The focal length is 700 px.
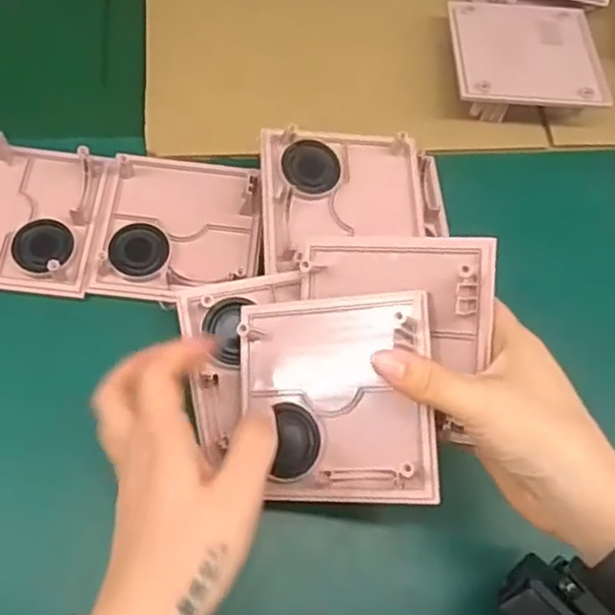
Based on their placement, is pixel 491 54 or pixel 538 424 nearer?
pixel 538 424

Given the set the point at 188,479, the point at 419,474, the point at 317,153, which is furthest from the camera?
the point at 317,153

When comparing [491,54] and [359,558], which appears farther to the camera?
[491,54]

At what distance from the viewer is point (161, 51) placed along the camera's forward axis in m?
0.524

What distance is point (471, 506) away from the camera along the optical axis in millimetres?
412

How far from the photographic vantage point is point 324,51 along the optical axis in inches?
21.51

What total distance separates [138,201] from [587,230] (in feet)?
1.137

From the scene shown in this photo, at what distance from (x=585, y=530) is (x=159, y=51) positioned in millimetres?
433

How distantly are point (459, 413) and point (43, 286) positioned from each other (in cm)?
26.7

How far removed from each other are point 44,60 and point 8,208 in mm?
233

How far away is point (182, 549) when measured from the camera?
11.28 inches

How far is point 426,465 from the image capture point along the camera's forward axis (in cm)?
35.5

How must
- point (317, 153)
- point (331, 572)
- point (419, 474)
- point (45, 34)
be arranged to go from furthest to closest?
1. point (45, 34)
2. point (317, 153)
3. point (331, 572)
4. point (419, 474)

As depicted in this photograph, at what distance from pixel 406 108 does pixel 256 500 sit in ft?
1.128

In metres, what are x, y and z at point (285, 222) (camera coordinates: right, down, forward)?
(-0.014, -0.054, 0.437)

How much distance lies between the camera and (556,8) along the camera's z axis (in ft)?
1.825

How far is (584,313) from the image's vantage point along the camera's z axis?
0.560m

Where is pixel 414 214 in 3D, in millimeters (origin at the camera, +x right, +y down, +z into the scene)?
(71, -63, 467)

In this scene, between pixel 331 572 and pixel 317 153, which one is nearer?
pixel 331 572

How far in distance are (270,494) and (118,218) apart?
0.211 meters

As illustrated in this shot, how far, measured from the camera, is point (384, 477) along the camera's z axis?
1.175ft

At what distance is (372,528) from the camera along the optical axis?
402 millimetres

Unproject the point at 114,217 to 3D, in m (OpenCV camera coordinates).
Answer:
(-0.130, -0.060, 0.458)
